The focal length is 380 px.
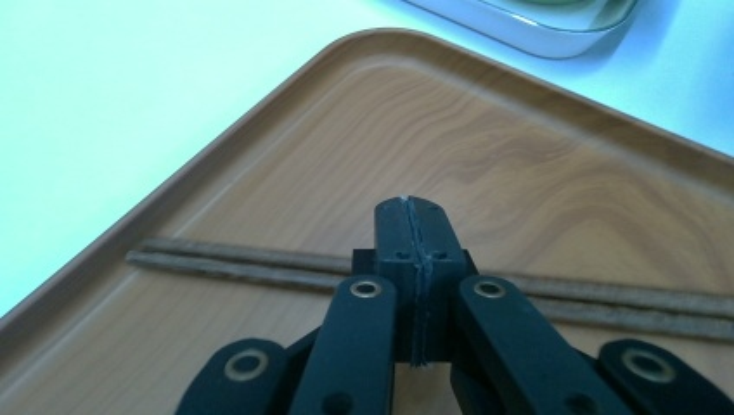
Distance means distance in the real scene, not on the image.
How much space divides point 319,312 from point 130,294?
2.29 inches

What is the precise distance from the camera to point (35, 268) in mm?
121

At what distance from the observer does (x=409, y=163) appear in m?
0.139

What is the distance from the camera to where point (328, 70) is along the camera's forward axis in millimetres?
158

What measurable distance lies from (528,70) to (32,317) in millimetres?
203

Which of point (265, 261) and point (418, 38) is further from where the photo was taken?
point (418, 38)

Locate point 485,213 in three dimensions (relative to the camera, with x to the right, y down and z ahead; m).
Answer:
(0.040, 0.002, 0.128)

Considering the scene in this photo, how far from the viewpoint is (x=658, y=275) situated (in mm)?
117

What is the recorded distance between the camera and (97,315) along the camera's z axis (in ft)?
0.363

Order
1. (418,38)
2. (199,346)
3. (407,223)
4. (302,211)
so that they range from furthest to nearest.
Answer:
1. (418,38)
2. (302,211)
3. (199,346)
4. (407,223)

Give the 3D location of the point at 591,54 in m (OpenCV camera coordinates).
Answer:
(0.106, -0.073, 0.177)

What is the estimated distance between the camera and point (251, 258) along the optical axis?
12.0 centimetres

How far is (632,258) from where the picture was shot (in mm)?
120

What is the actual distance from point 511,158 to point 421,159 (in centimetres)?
3.4

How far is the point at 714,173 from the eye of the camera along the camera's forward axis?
0.131 meters

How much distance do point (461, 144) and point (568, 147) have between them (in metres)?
0.041
